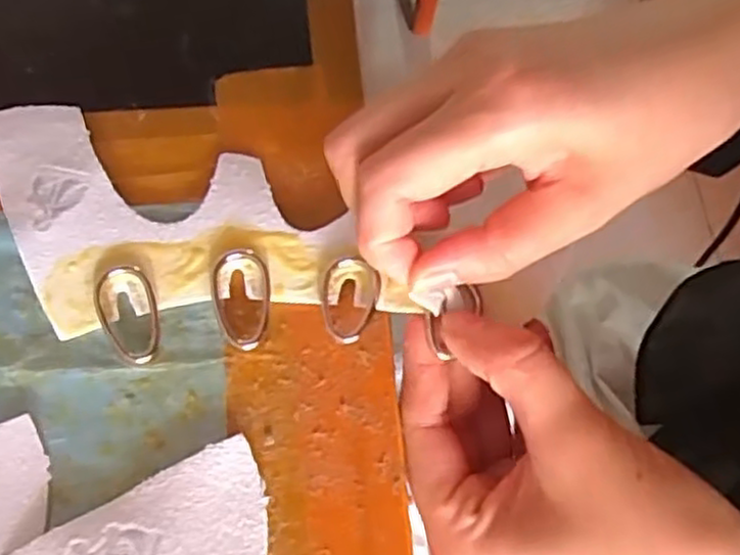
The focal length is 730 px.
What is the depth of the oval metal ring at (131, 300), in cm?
24.1
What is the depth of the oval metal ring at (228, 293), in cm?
24.2
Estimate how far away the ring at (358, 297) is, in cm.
23.8
